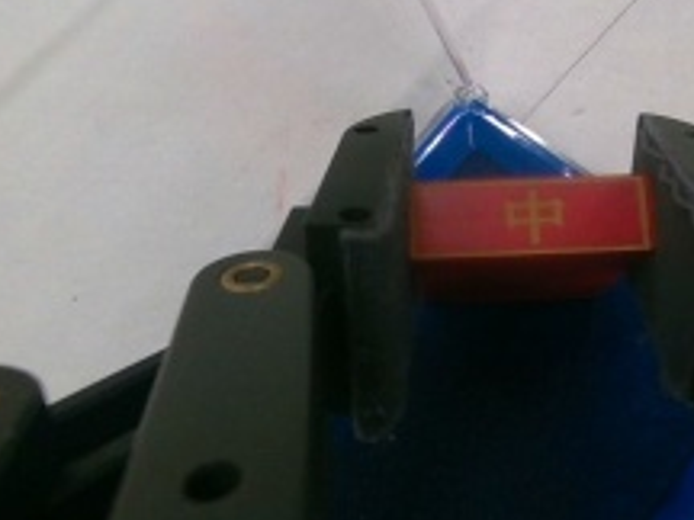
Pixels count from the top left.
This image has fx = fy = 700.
1. Quick check: how far is the surface at (685, 425) from the blue tray at (518, 444) in centimeters?
2.9
2. Quick check: how far is the surface at (489, 146) from the surface at (17, 59) in centimeters?
11.9
3. Quick check: how far is the surface at (515, 476) from the surface at (171, 46) in centimeters?
12.7
4. Quick check: how far is the surface at (400, 486) from the surface at (377, 1) in centimeters?
11.2
5. what is distance of the blue tray at (518, 444) to the camera
(Unit: centimeters)
12.0
6. Give me the depth of the surface at (171, 46). (Unit: centimeters)
17.6
7. Tell me how far into the scene the surface at (685, 425) sits, measured from the camera. (Unit: centimeters)
11.4
